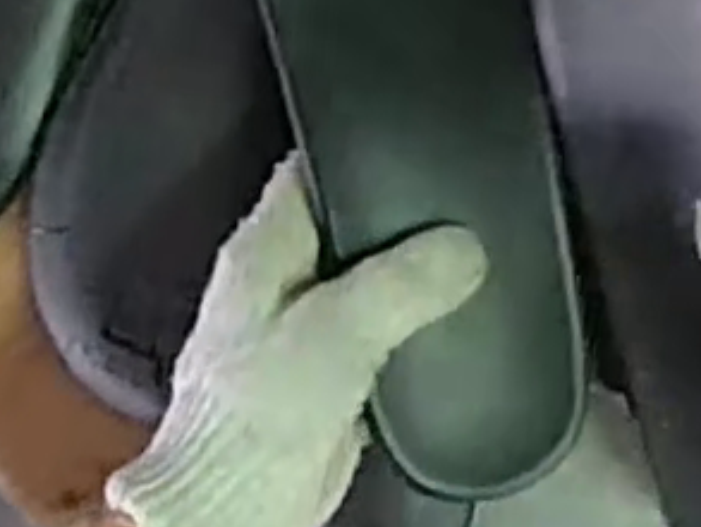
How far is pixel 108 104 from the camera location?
1.820 feet

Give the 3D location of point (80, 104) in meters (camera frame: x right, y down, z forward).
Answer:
(-0.099, -0.059, 0.559)

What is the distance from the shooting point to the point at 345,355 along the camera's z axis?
1.475 ft

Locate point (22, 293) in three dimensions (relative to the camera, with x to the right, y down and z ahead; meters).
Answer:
(-0.123, 0.011, 0.579)

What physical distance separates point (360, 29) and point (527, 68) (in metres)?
0.055

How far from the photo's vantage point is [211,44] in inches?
21.37

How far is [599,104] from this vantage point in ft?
1.502

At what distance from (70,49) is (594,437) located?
0.794 feet

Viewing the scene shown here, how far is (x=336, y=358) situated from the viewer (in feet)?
1.470

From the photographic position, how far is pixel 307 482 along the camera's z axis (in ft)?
1.506

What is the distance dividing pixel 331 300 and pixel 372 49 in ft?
0.273

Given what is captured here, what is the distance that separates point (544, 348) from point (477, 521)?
0.353ft

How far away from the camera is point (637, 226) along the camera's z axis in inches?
18.39

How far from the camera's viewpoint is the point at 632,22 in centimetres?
44.0

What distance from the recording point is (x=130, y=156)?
1.799 feet

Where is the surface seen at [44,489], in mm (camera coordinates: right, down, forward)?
(-116, 85, 595)
